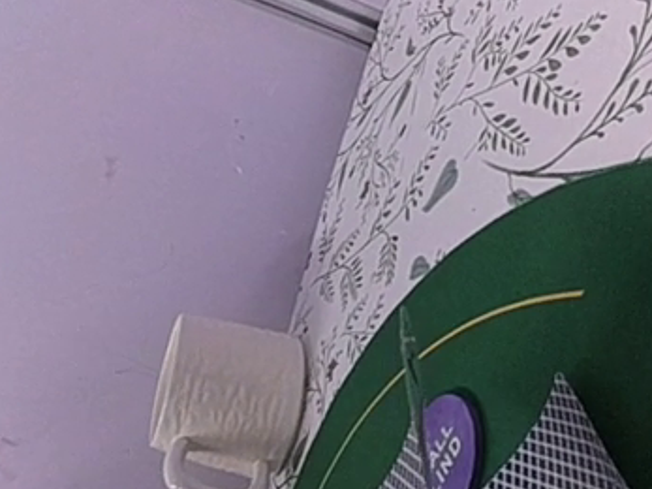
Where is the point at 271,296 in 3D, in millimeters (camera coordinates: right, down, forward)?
(-47, 44, 548)

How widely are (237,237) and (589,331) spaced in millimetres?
415

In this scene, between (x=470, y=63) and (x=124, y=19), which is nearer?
(x=470, y=63)

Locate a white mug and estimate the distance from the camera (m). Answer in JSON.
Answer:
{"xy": [228, 410], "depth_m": 0.376}

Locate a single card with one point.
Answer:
(416, 418)

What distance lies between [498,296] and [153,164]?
0.391 m

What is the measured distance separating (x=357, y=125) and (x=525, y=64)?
240 mm

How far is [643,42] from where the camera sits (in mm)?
171

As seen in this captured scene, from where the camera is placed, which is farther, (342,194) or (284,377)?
(342,194)

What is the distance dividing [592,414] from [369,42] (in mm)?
482

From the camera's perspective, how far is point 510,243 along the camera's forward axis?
0.210 meters

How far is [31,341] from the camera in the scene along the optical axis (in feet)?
1.629

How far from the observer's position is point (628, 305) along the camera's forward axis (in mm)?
145

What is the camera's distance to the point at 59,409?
50.0 centimetres

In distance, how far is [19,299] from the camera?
0.495 m

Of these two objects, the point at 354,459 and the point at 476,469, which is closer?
the point at 476,469

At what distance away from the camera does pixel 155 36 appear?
53.3 centimetres

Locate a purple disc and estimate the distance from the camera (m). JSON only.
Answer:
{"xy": [451, 456], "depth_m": 0.197}

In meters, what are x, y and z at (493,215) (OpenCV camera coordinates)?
(0.062, -0.011, 0.233)

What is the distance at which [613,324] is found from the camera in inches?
5.85
